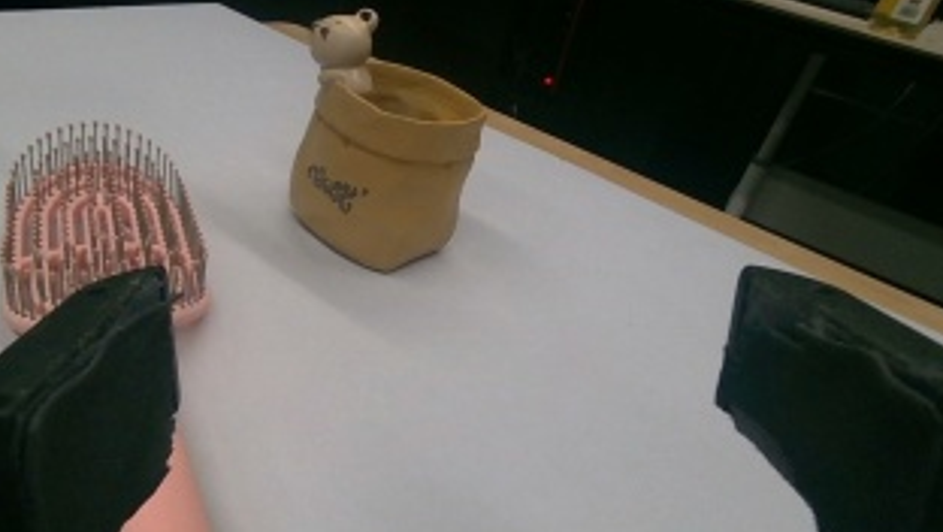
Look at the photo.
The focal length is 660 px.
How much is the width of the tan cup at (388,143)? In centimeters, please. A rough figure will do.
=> 8 cm.
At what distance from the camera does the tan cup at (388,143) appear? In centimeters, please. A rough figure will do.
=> 28 cm.
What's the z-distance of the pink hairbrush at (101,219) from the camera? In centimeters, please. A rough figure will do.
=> 26 cm.
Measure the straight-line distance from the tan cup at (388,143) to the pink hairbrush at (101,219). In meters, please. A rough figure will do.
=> 0.12 m.
